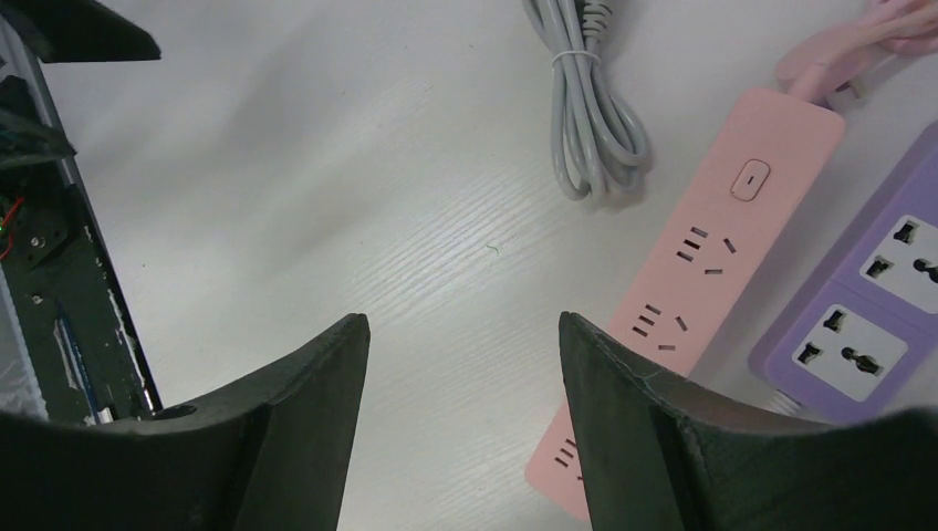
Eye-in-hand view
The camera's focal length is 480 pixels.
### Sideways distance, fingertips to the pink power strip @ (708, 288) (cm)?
right 11.4 centimetres

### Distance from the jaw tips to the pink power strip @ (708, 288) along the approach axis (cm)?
roughly 5.1 centimetres

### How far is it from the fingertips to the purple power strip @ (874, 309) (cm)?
roughly 19.9 centimetres

